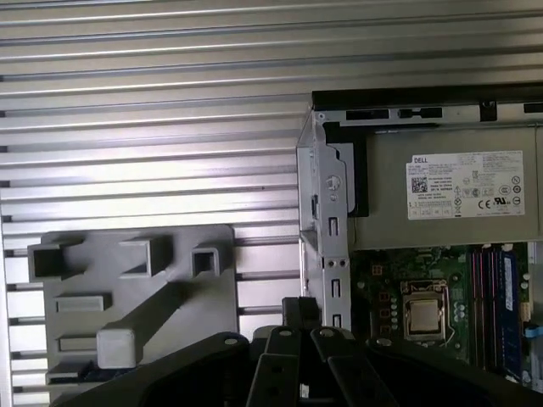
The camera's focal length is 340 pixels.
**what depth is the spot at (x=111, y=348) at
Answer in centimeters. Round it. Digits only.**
24

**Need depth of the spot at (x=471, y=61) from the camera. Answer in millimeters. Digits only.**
366

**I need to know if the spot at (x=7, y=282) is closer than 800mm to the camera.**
yep

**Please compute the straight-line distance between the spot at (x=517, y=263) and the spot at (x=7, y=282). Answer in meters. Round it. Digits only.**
0.58

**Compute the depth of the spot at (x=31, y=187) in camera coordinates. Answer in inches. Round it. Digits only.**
15

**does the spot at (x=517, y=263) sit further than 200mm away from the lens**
yep

